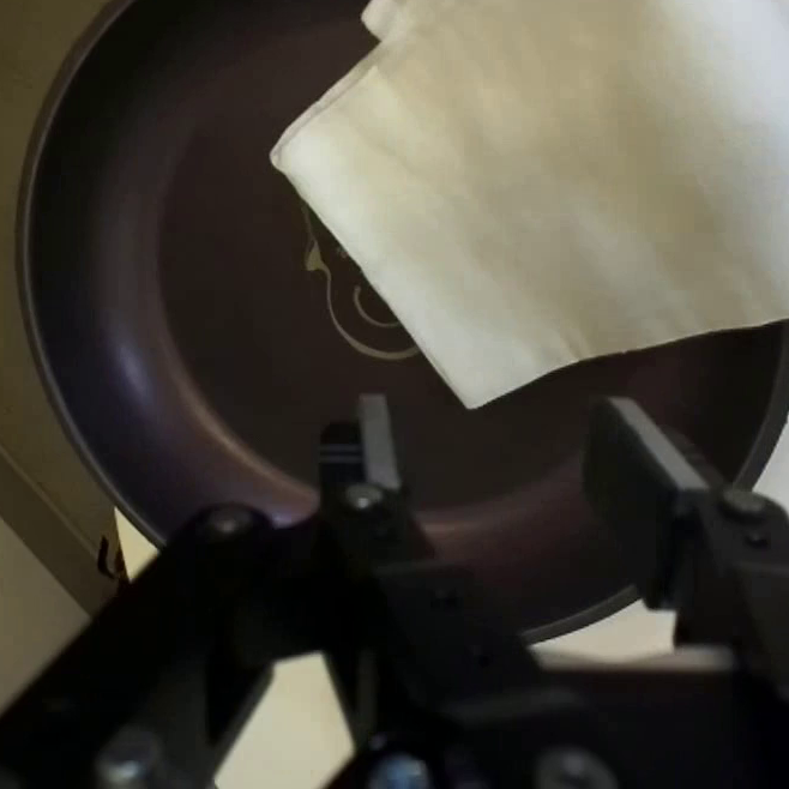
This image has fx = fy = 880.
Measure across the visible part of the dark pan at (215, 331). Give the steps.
Physical size ≈ 31.3 cm
Edges: (97, 20), (630, 599)
Size in pixels = √((630 - 97)² + (599 - 20)²) = 787 px
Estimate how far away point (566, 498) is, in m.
0.400
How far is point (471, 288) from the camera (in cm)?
35.3
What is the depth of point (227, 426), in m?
0.447
